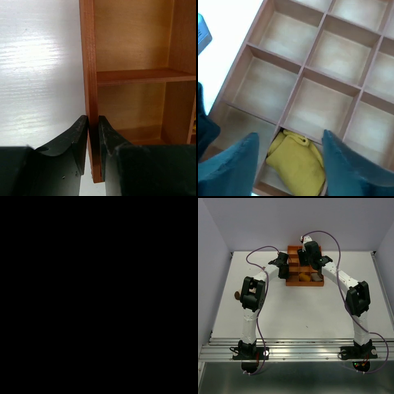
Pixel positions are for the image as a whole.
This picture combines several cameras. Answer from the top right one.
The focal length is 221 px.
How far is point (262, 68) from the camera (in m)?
0.337
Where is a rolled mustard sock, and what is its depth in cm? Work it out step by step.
Pixel: (296, 164)
Endpoints: (276, 137), (321, 190)
Size in pixels = √((321 - 276)² + (190 - 137)²) = 70 px
True size ≈ 8.7 cm
Depth = focal length × true size / size in pixels = 221 × 8.7 / 70 = 27.5 cm
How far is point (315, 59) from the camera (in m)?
0.340
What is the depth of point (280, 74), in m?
0.336
